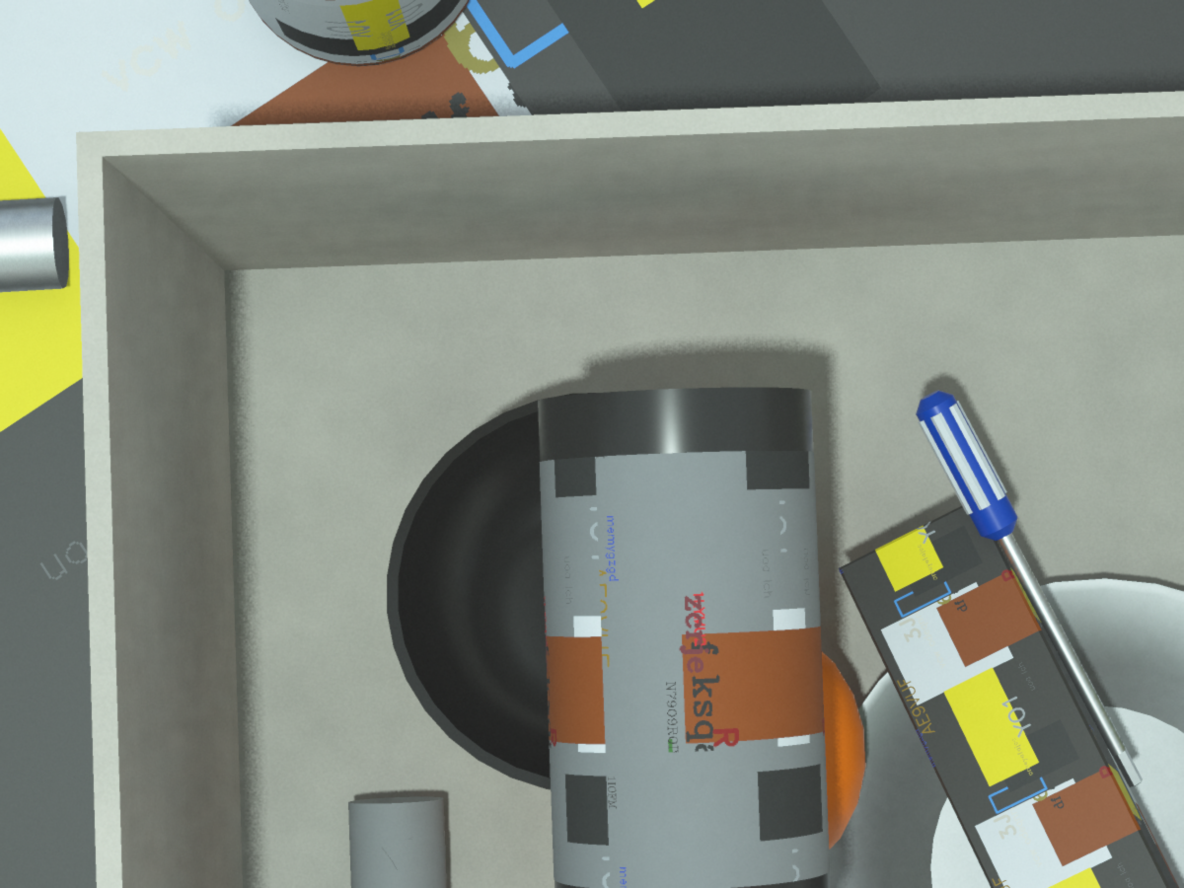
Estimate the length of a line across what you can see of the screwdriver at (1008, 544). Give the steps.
Physical size ≈ 12.1 cm
Edge pixels: (929, 395), (1136, 784)
Apparent size = √((1136 - 929)² + (784 - 395)²) = 441 px
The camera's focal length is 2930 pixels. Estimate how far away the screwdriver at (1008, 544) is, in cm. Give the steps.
Distance = focal length × physical size / apparent size = 2930 × 12.1 / 441 = 80.4 cm
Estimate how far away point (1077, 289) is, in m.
0.865
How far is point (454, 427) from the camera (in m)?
0.863
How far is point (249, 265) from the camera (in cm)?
85.6
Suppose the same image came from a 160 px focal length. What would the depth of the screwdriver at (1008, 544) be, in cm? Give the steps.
Distance = focal length × physical size / apparent size = 160 × 12.1 / 441 = 4.4 cm
